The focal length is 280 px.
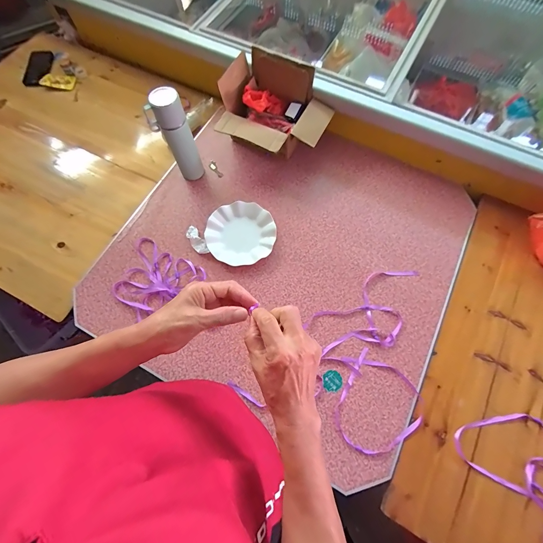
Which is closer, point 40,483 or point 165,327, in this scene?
point 40,483

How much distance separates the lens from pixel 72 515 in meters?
0.172

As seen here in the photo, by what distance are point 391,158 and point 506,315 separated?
1.678 feet

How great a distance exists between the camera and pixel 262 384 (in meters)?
0.308

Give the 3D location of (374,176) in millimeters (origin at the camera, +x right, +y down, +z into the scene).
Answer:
(300, -276, 808)

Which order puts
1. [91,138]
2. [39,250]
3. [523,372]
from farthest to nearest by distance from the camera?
[91,138]
[39,250]
[523,372]

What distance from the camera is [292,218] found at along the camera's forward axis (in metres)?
0.764

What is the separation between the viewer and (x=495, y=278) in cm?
69.1

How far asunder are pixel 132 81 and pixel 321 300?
104.7 cm

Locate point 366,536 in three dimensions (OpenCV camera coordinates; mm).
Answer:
(357, 995, 1037)

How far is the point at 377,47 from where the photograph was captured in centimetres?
91.9

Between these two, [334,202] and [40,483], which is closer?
[40,483]

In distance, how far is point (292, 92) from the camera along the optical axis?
756mm

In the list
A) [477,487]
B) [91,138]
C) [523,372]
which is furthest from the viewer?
[91,138]

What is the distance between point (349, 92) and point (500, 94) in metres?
0.700

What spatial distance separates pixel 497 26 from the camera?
106.4 cm

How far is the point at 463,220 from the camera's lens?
75.2 cm

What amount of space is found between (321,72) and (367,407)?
83.4 cm

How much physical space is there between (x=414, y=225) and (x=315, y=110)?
416 millimetres

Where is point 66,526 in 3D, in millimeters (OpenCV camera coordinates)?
(-124, 154, 167)

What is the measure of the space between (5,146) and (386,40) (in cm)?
131.8

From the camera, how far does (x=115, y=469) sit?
0.691 feet

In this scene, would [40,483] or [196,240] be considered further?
[196,240]
